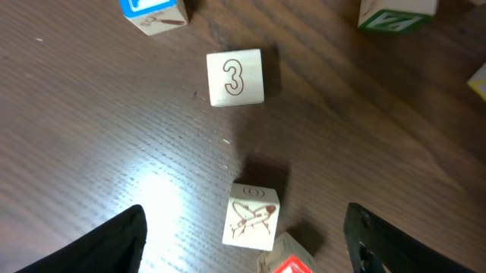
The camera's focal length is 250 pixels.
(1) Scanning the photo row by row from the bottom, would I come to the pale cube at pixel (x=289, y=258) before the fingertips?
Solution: Yes.
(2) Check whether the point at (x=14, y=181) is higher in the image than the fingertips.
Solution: Yes.
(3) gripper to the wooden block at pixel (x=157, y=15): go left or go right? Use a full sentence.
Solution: Horizontally, the wooden block at pixel (x=157, y=15) is offset from the gripper to the left.
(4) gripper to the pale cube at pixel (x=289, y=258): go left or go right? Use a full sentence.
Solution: Horizontally, the pale cube at pixel (x=289, y=258) is offset from the gripper to the right.
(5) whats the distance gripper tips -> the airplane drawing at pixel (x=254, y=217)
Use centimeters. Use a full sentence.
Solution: The separation between the fingertips and the airplane drawing at pixel (x=254, y=217) measures 5.1 centimetres.
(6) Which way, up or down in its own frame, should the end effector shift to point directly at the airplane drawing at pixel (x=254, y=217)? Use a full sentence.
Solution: In the gripper's frame, pointing straight at the airplane drawing at pixel (x=254, y=217) requires the gripper to move down.
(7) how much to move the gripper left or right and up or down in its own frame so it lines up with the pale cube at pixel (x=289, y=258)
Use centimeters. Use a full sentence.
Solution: The sideways and vertical offset from the gripper's axis to the pale cube at pixel (x=289, y=258) is 2.9 centimetres to the right and 5.5 centimetres down.
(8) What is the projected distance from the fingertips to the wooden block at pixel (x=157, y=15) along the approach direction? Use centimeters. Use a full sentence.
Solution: The approach depth from the fingertips to the wooden block at pixel (x=157, y=15) is about 8.3 centimetres.
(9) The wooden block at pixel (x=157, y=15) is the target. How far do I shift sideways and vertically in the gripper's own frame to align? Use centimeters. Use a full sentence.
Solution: The in-plane displacement from the gripper axis to the wooden block at pixel (x=157, y=15) amounts to 4.8 centimetres to the left and 7.5 centimetres up.
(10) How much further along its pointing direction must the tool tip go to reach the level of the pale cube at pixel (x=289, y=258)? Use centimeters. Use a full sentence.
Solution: Moving straight along its axis, the tool tip reaches the level of the pale cube at pixel (x=289, y=258) after 2.9 centimetres.
